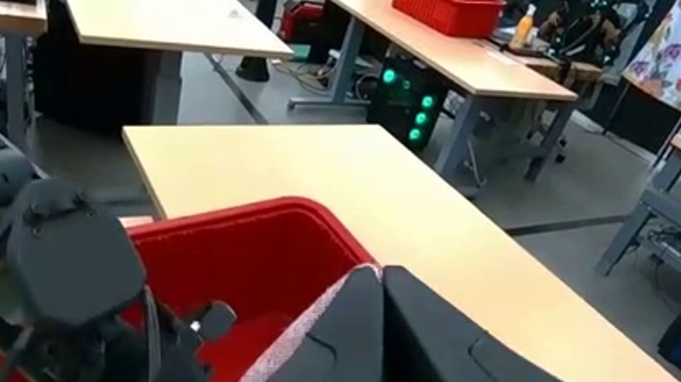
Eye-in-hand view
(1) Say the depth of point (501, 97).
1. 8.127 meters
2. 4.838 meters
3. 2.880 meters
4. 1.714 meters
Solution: 3. 2.880 meters
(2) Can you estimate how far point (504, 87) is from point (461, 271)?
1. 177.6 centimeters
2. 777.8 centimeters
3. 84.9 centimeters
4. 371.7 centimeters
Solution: 1. 177.6 centimeters
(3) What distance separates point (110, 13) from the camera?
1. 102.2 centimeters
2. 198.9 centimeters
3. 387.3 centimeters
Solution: 2. 198.9 centimeters
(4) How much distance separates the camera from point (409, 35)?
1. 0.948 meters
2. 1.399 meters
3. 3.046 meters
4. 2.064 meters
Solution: 3. 3.046 meters
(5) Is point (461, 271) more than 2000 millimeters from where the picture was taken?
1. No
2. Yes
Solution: 1. No
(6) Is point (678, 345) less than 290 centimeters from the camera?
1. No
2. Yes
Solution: 2. Yes
